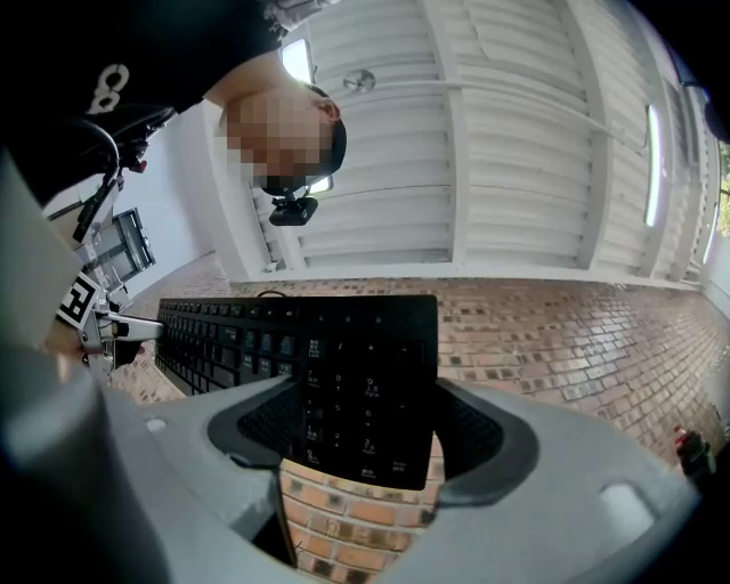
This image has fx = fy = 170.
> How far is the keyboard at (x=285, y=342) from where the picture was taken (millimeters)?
108 mm.
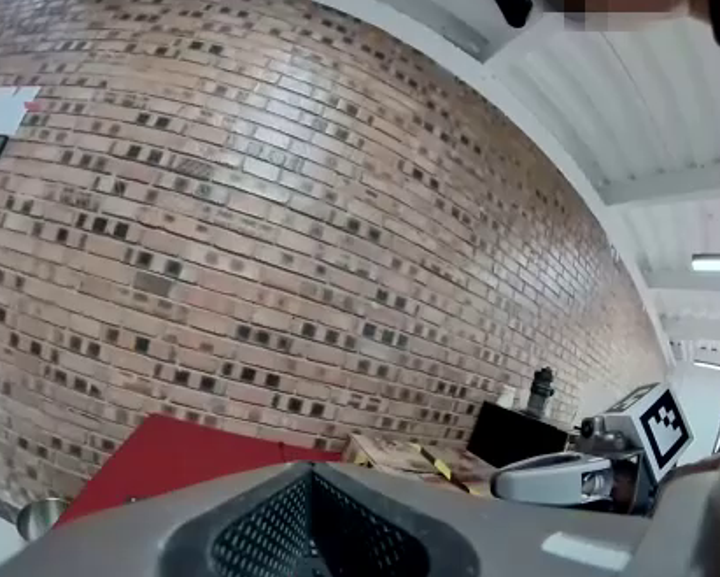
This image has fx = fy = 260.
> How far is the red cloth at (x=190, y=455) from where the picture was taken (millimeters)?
460 mm.
